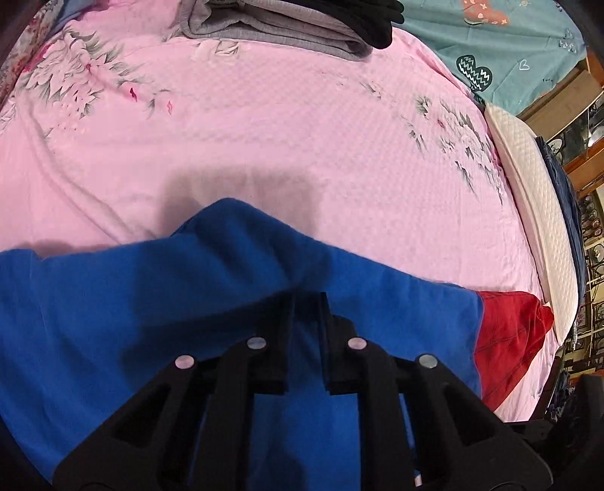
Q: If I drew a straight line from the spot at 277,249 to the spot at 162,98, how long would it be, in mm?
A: Straight line: 140 mm.
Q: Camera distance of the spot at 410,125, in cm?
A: It's roughly 21.7 cm from the lens.
